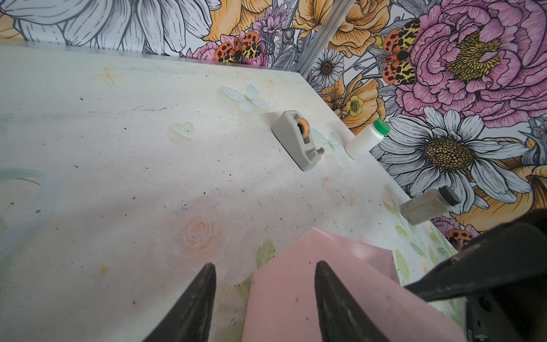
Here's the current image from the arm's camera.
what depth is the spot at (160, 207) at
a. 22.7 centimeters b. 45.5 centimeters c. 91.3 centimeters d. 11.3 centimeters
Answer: a. 22.7 centimeters
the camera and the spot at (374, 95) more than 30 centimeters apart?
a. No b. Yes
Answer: b. Yes
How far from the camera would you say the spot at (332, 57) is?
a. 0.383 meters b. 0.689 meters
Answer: b. 0.689 meters
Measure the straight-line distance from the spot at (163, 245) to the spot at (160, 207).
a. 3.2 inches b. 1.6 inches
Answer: b. 1.6 inches
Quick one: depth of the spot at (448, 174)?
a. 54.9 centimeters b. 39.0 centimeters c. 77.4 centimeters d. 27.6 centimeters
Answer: a. 54.9 centimeters
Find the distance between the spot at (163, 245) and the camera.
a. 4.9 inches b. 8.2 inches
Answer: b. 8.2 inches
